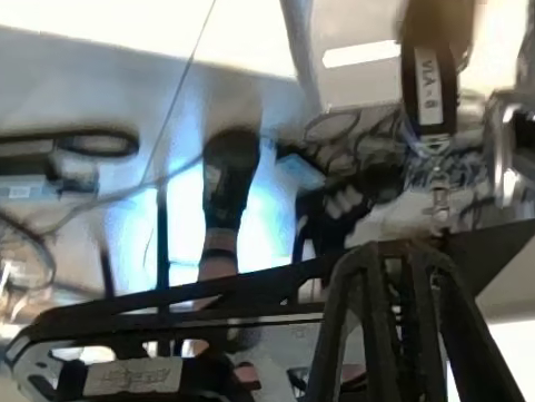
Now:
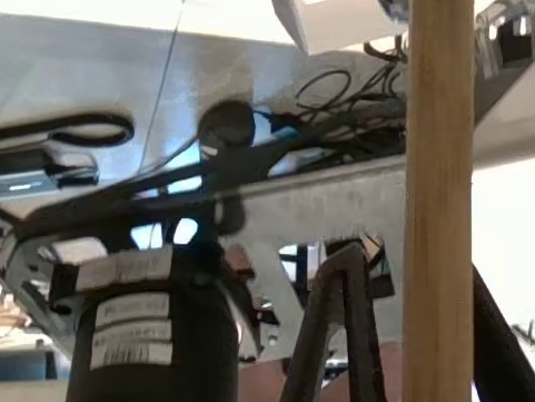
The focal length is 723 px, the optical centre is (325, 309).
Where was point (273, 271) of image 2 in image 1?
[278, 382]
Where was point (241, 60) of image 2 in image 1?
[253, 93]
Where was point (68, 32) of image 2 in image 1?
[83, 51]
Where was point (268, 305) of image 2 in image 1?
out of view
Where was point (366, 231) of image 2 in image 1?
hidden
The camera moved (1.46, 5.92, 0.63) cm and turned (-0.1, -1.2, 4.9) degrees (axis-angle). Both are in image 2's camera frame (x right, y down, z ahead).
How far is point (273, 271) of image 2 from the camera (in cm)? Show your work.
Match in image 1: (278, 382)
Lens distortion: small
With the camera's turn undone = (278, 382) rotated by (0.1, 1.2, -4.9) degrees = (300, 384)
Shift in y = 384 - 271 = 113 px
Pixels from centre = 384 - 309 = 75 px
Depth = (focal length · move down - pixels from centre · move ahead) / shift = (723 · 5.92 - 75 · 0.63) / 113 = (4280.16 - 47.25) / 113 = 4232.91 / 113 = 37.5 cm
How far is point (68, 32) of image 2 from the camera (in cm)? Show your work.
Match in image 1: (83, 51)
Lens distortion: small
With the camera's turn undone = (83, 51) rotated by (0.1, 1.2, -4.9) degrees = (79, 72)
Shift in y = 72 - 32 = 40 px
Pixels from centre = 72 - 309 = -237 px
Depth = (focal length · move down - pixels from centre · move ahead) / shift = (723 · 5.92 - (-237) · 0.63) / 40 = (4280.16 - (-149.31)) / 40 = 4429.47 / 40 = 110.7 cm
